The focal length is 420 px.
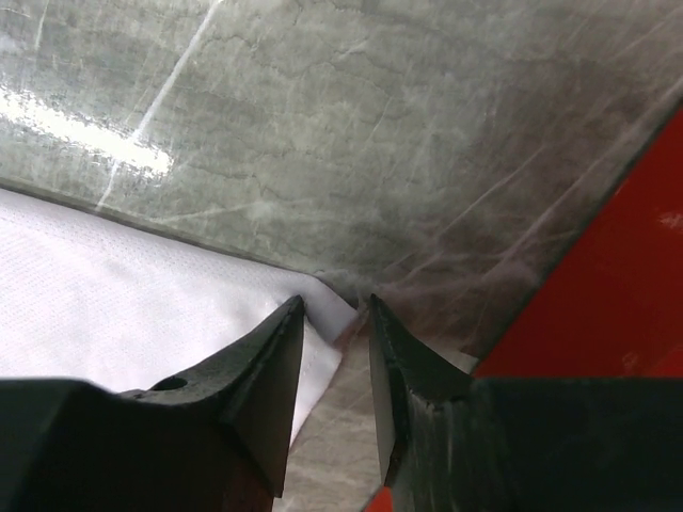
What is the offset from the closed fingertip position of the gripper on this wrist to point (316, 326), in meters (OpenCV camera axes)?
(-0.007, 0.009, 0.008)

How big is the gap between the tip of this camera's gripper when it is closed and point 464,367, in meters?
0.06

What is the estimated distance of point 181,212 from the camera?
133 mm

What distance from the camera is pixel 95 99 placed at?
0.380 ft

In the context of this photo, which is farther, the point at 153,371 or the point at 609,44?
the point at 153,371

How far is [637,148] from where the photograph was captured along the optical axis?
0.424 feet

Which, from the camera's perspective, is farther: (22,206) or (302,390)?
(302,390)

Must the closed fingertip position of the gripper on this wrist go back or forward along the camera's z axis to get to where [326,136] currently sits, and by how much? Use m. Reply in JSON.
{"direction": "back", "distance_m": 0.026}

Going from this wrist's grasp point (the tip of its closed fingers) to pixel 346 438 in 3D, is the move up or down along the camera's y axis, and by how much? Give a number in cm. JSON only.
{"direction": "down", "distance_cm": 6.5}

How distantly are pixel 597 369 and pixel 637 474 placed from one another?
0.299 feet

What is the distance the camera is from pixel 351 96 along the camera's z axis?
119 mm

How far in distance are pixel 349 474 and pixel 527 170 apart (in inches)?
6.32

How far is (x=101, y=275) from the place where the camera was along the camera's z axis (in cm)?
14.3

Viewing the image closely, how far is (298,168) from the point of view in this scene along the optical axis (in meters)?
0.13

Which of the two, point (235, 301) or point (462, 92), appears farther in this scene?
point (235, 301)

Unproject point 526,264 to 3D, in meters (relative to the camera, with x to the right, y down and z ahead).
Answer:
(0.063, 0.004, 0.148)

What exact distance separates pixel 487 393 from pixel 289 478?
7.80 inches

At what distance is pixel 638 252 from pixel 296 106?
103mm

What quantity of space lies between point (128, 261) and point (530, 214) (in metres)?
0.14

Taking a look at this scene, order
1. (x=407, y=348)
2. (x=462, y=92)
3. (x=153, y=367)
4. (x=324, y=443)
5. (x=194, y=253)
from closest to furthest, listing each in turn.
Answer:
(x=407, y=348) < (x=462, y=92) < (x=194, y=253) < (x=153, y=367) < (x=324, y=443)

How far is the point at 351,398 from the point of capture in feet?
0.58

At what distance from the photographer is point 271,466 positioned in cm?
9.1

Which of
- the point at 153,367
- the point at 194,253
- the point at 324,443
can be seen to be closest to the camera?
the point at 194,253

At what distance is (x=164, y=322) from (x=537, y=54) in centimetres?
14.9

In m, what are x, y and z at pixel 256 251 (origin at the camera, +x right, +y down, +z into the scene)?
(-0.031, -0.001, 0.141)

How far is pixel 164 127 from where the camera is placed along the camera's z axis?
0.395 ft

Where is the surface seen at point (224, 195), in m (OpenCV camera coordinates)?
(-0.039, -0.018, 0.131)
